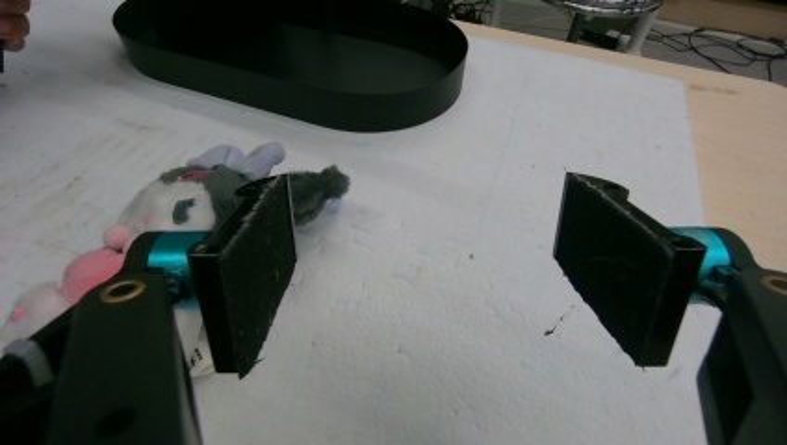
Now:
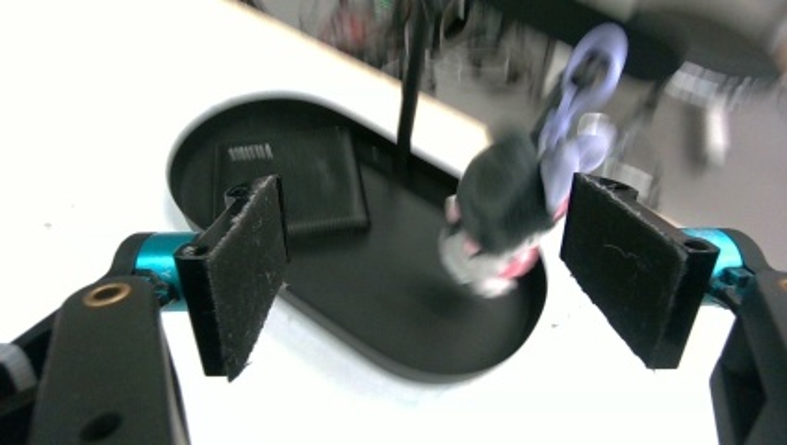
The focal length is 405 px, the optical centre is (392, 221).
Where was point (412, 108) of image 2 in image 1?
out of view
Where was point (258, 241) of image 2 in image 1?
on the gripper
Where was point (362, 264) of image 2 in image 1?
[306, 76]
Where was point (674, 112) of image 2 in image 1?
hidden
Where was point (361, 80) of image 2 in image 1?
out of view
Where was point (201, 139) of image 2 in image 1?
[144, 18]
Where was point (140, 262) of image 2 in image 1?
on the gripper
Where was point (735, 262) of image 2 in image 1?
on the gripper
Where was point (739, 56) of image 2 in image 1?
out of view
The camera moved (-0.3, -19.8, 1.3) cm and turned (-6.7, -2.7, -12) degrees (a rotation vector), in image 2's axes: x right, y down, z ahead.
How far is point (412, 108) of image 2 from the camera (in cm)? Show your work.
Same point in image 1: out of view, so can't triangulate
Depth ≈ 28.0 cm
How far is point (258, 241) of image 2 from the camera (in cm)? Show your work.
Same point in image 1: it moves with the camera, so can't triangulate
Depth ≈ 9.1 cm
